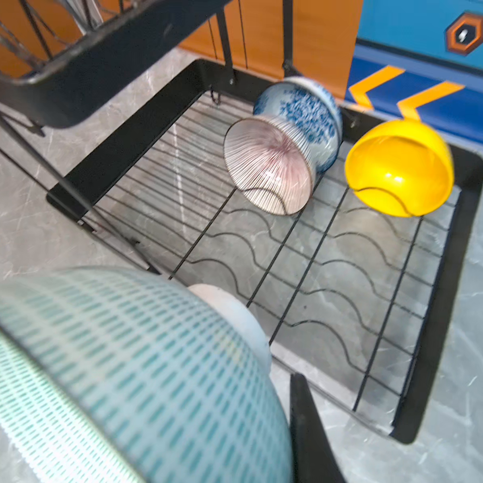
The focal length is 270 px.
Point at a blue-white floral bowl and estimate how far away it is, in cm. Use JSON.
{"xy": [289, 101], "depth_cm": 35.0}
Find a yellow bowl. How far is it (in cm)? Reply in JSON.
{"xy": [399, 166], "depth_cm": 31.9}
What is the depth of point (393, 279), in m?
0.307
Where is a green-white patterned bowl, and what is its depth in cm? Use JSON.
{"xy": [125, 388], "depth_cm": 4.3}
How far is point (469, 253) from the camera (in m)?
0.320
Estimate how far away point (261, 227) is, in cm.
34.3
